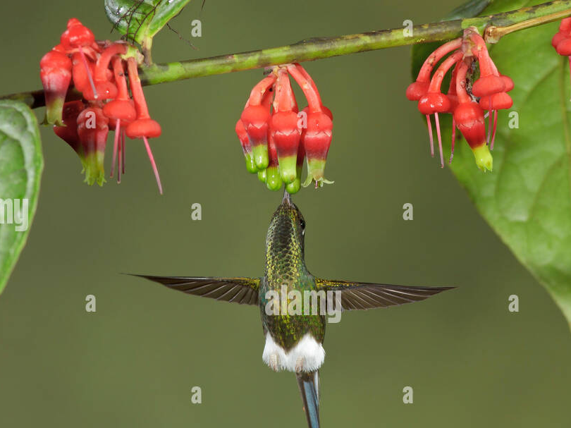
Relative to the point at (3, 123), the hovering hummingbird at pixel (299, 328) is further back by 4 inches.
Between the point at (299, 111) and the point at (511, 53), the greater distance from the camera belongs to the point at (511, 53).
The range from the camera to the red tubular flower at pixel (142, 119) is 17 inches.
Judging by eye, the red flower cluster at pixel (96, 99) is 17 inches from the camera.
The picture puts the point at (276, 143) at a depth of 17 inches.
